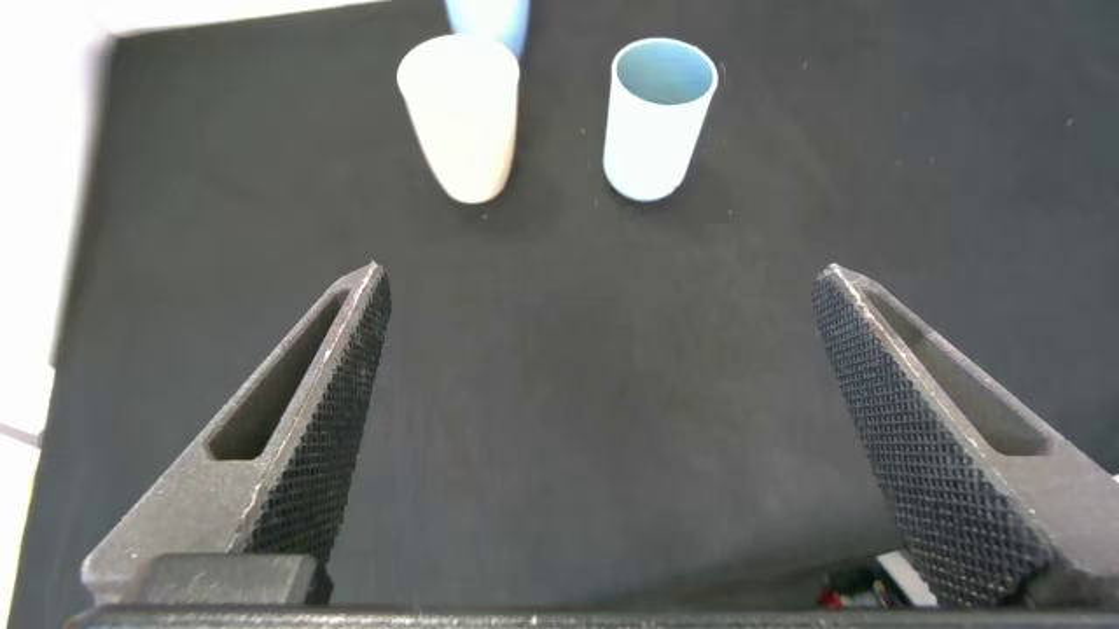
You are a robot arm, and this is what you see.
Judging by the image, how wide do you think the beige cup at (460, 70) is? 2.7 inches
Longest side of the beige cup at (460, 70) — how long? 4.5 inches
